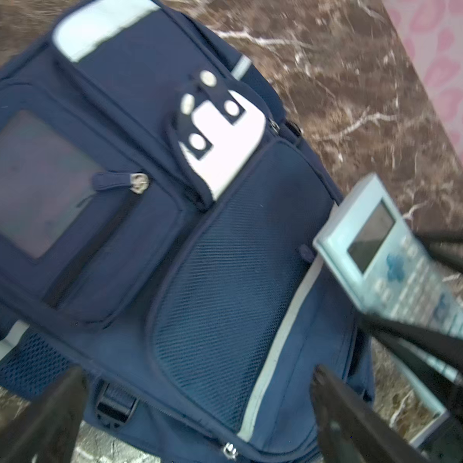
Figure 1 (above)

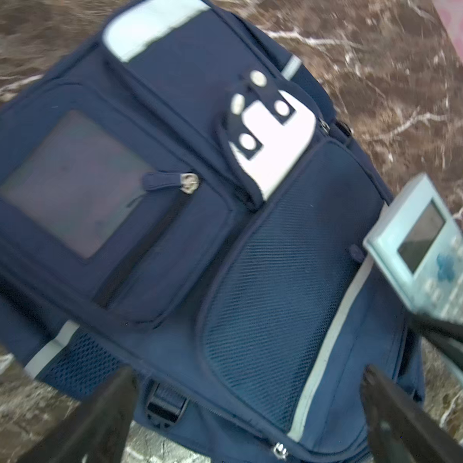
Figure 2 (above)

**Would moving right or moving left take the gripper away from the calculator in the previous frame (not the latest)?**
left

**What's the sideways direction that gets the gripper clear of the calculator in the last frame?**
left

